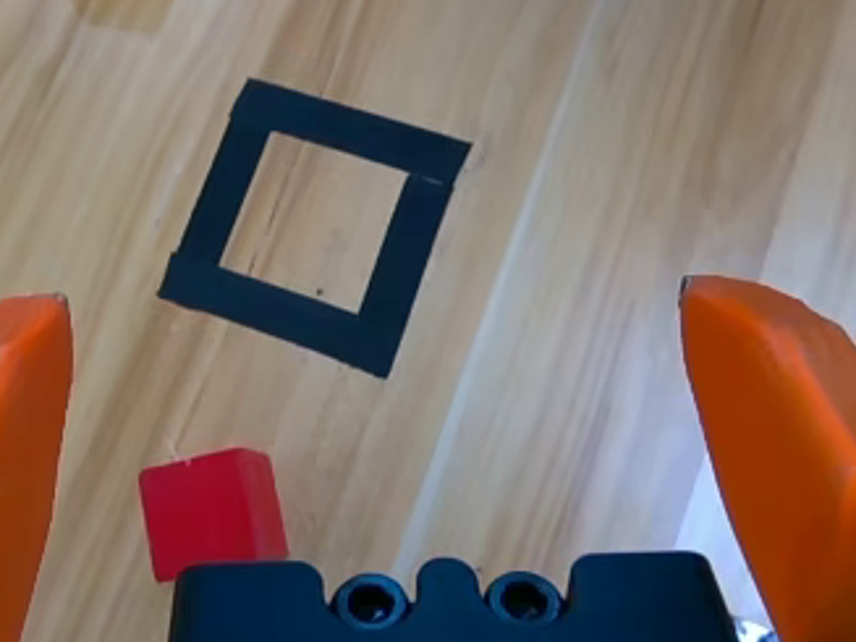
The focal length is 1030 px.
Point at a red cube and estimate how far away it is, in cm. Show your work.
Position in the image: (208, 507)
Edge pixels: (148, 525), (276, 500)
Apparent span = √((276 − 148)² + (525 − 500)²) = 130 px
True span ≈ 4.8 cm
Distance = focal length × true span / apparent span = 1030 × 4.8 / 130 = 38.0 cm
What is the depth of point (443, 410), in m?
0.395
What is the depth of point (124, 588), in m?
0.404
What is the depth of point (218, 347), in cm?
42.1
